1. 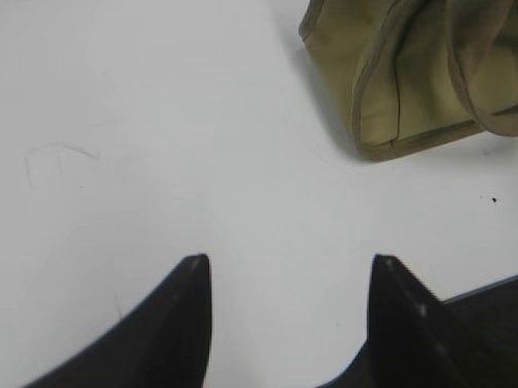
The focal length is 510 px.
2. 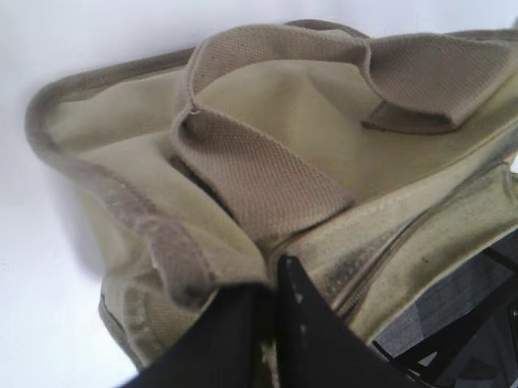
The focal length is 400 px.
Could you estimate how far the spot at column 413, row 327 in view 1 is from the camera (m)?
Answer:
0.088 m
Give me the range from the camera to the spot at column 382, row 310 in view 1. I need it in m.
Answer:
0.106 m
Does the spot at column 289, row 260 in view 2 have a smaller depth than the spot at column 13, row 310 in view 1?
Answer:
yes
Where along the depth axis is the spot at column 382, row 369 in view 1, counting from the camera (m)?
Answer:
0.107 m
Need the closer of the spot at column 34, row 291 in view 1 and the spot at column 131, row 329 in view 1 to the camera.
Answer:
the spot at column 131, row 329 in view 1
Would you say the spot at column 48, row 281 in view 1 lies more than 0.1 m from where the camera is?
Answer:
yes
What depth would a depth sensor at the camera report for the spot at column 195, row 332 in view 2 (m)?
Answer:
0.077 m
